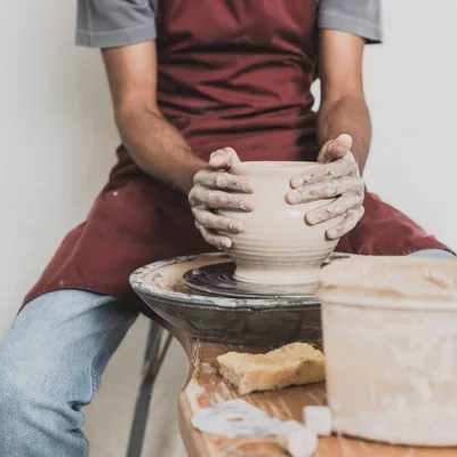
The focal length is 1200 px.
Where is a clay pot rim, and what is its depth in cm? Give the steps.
Pixel: (271, 166)
Edges: (232, 168), (317, 163)
Size in pixels = √((317 - 232)² + (168 - 163)²) = 85 px
Physical size ≈ 11.1 cm
Depth = focal length × physical size / size in pixels = 1200 × 11.1 / 85 = 156.7 cm
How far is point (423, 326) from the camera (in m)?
1.175
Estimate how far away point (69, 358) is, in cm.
178.4
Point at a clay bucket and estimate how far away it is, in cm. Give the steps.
Pixel: (411, 347)
Edges: (393, 258), (432, 443)
Size in pixels = √((432 - 393)² + (443 - 258)²) = 189 px
Physical size ≈ 18.7 cm
Depth = focal length × physical size / size in pixels = 1200 × 18.7 / 189 = 118.7 cm
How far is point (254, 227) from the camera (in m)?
1.580
